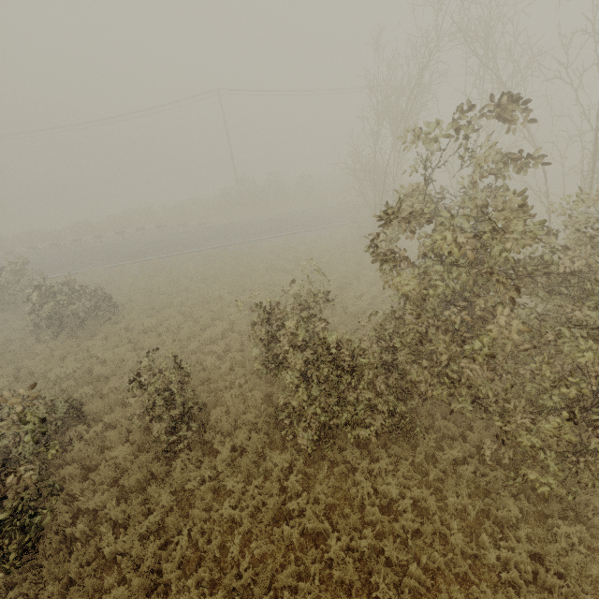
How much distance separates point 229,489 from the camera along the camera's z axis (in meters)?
8.09

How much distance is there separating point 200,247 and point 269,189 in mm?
15242

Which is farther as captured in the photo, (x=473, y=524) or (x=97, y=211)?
(x=97, y=211)

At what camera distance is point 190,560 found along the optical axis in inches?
269

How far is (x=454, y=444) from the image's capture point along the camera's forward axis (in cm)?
794

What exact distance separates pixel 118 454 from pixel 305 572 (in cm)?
620

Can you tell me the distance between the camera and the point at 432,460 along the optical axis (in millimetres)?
8125

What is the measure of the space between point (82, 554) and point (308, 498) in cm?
538

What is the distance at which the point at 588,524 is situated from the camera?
643 cm

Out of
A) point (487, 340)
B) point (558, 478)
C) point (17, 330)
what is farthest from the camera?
point (17, 330)

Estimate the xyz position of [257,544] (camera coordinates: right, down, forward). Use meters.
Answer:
(-0.95, 5.59, 6.84)

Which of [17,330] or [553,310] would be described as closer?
[553,310]

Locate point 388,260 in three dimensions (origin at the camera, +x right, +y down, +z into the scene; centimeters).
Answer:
(186, -81, 623)

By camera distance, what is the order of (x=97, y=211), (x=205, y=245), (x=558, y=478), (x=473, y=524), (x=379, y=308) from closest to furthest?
(x=558, y=478) < (x=473, y=524) < (x=379, y=308) < (x=205, y=245) < (x=97, y=211)

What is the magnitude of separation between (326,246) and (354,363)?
15.2m

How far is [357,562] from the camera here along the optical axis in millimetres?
6383

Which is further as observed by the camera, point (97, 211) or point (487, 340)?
point (97, 211)

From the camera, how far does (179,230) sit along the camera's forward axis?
30812 mm

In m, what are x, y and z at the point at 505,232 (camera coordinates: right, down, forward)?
(3.18, -1.03, 4.62)

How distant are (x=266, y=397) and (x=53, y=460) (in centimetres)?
654

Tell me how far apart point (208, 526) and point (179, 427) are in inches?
103

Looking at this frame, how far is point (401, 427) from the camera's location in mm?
7699

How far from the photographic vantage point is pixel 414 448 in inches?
333
